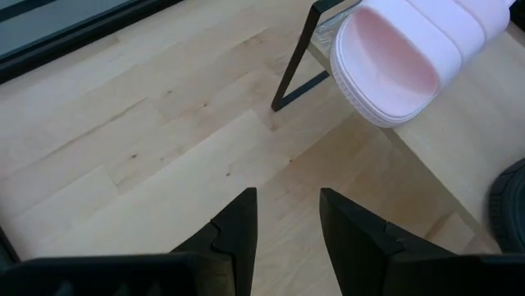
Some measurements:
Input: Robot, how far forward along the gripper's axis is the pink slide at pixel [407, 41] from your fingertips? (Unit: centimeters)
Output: Around 11.4 centimeters
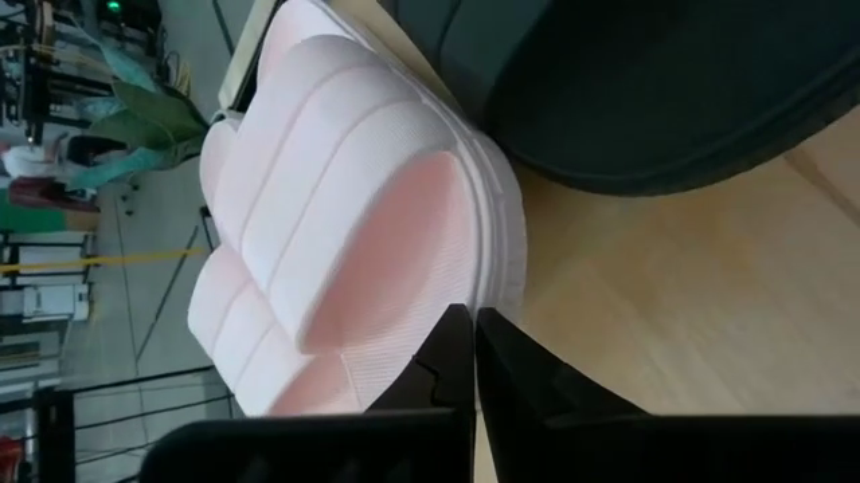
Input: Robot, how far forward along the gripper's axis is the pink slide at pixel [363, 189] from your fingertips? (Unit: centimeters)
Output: Around 5.0 centimeters
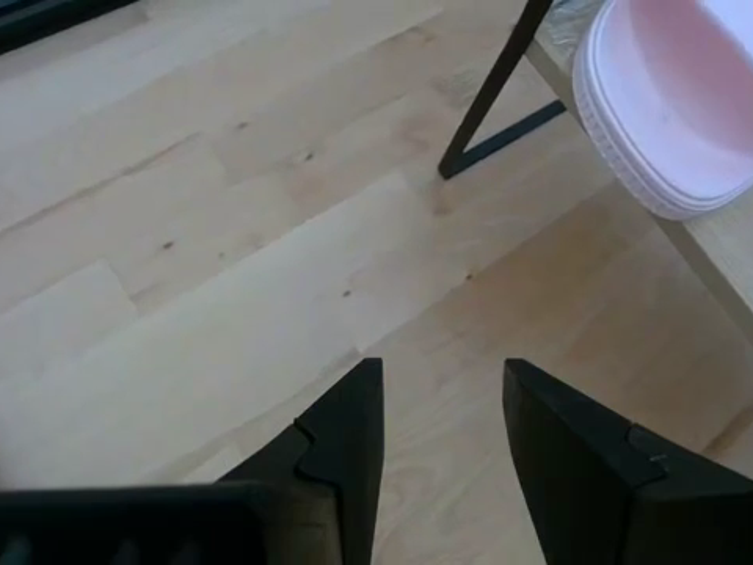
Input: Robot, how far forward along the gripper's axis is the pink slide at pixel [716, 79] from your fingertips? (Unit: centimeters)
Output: Around 11.5 centimeters
